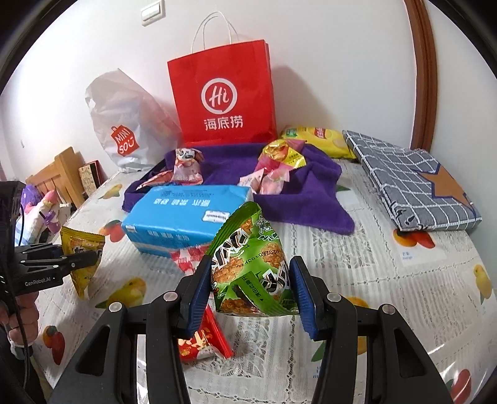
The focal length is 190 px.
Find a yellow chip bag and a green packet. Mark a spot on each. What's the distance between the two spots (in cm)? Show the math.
Yellow chip bag: at (330, 140), depth ≈ 40.0 cm
Green packet: at (251, 281), depth ≈ 8.9 cm
Difference across the image ≈ 27.0 cm
Depth difference = 40.0 − 8.9 = 31.1 cm
Straight-line distance = √(difference across the image² + depth difference²) = √(27.0² + 31.1²) = 41.2 cm
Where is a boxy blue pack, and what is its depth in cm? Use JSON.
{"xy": [173, 218], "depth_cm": 19.3}
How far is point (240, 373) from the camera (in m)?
0.12
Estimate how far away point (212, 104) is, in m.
0.37
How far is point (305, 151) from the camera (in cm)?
32.8
